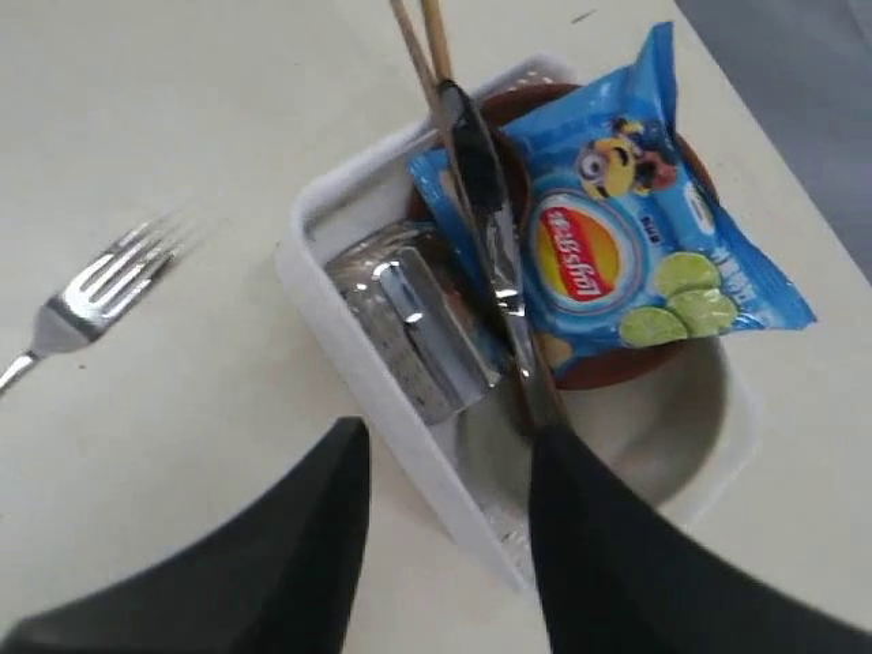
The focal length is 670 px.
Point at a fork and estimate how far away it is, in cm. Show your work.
Position in the image: (116, 279)
Opposite edges: (67, 287), (105, 330)
Size in the image = √((105 − 67)² + (330 − 287)²) = 57 px
Actual size ≈ 2.4 cm
Depth = focal length × actual size ÷ size in the image = 670 × 2.4 ÷ 57 = 28.2 cm
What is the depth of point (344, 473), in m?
0.094
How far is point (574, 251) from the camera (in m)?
0.275
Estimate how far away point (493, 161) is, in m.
0.266
